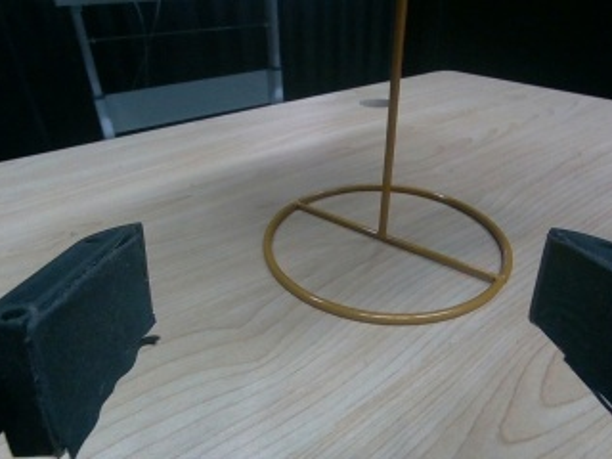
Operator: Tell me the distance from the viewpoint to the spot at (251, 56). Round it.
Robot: About 79 in.
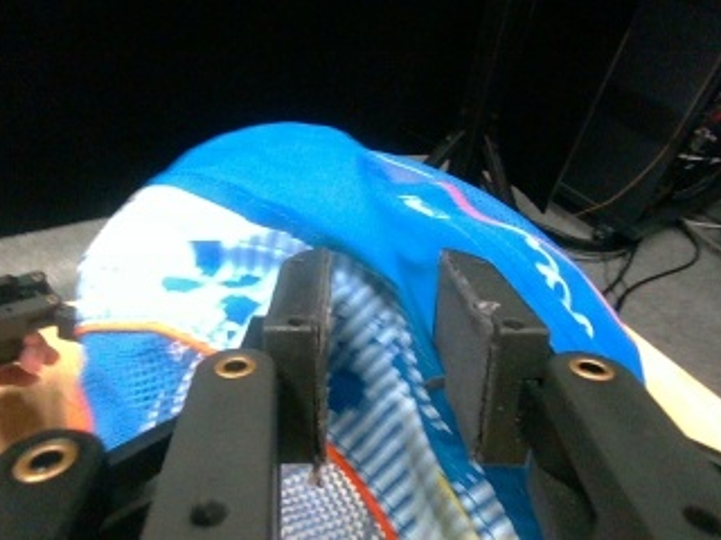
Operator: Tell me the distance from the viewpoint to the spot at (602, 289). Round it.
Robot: About 58 in.
